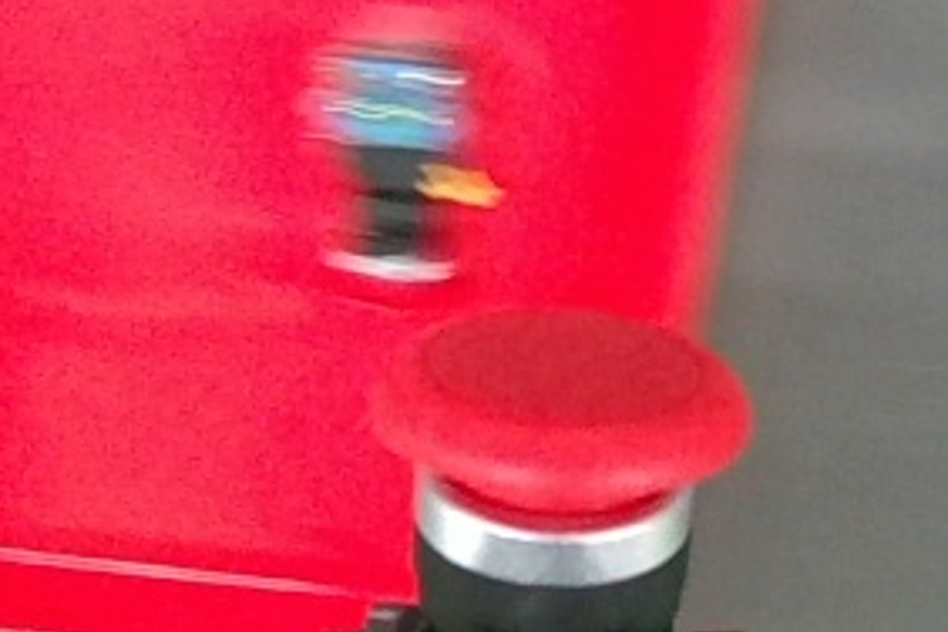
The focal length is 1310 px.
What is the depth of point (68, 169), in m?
0.400
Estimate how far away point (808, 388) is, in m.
0.435
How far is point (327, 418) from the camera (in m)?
0.438
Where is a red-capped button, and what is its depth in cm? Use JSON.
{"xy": [576, 415], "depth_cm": 13.2}
